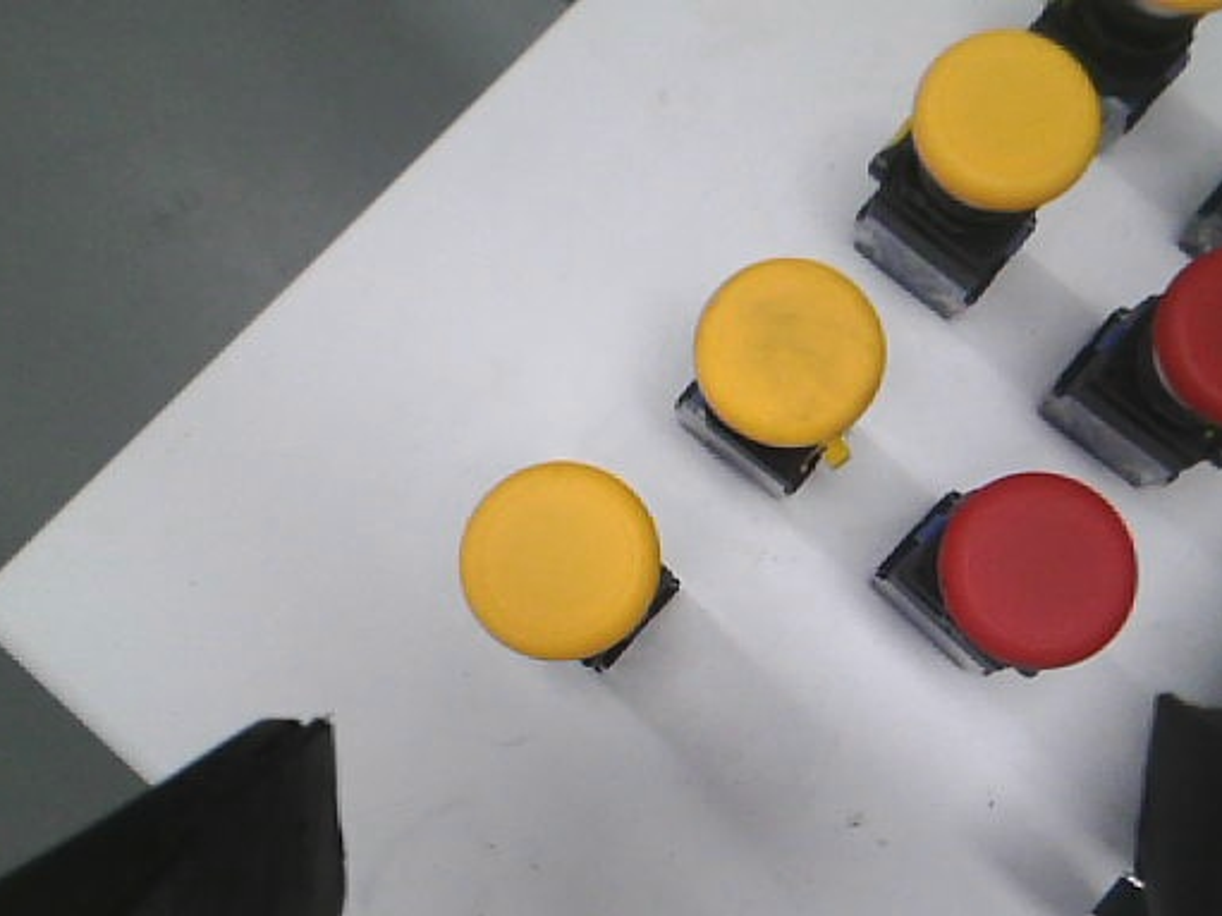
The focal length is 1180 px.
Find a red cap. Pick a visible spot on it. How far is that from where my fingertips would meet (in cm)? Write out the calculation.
Where the fingertips would meet: pixel (736, 860), depth ≈ 11.6 cm
Red cap: pixel (1039, 560), depth ≈ 22.9 cm
Ahead = object depth − fingertip depth = 22.9 − 11.6 = 11.3 cm
Right of the fingertips ≈ 5.8 cm
Down from the fingertips ≈ -2.6 cm
Straight-line distance = √(ahead² + right² + down²) = √(11.3² + 5.8² + (-2.6)²) = 13.0 cm
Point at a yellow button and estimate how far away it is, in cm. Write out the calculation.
Location: (560, 544)
Edges: (460, 560), (658, 560)
Apparent span = 658 − 460 = 198 px
Real span ≈ 3.7 cm
Depth = focal length × real span ÷ apparent span = 1180 × 3.7 ÷ 198 = 22.1 cm
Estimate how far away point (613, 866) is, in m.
0.290
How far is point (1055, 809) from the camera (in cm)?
29.6
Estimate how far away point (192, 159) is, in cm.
111.1
